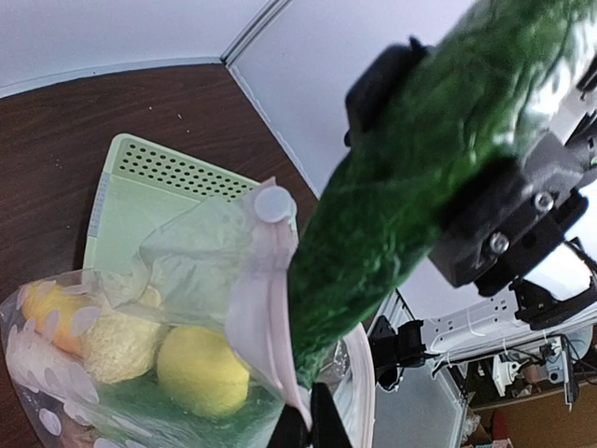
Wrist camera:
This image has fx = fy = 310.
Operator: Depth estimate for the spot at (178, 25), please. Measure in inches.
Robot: The spot at (178, 25) has a depth from the camera of 18.9 inches.
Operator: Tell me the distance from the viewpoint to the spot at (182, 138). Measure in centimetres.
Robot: The spot at (182, 138) has a depth from the camera of 50.2 centimetres.
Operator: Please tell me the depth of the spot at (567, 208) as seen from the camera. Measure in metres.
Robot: From where the picture was taken, the spot at (567, 208) is about 0.099 metres away.
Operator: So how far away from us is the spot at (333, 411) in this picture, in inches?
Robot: Measured from the camera, the spot at (333, 411) is 2.9 inches away.
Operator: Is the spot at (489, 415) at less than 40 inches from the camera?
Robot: No
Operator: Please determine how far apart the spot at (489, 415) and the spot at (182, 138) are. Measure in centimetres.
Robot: The direct distance between the spot at (489, 415) and the spot at (182, 138) works out to 298.1 centimetres.
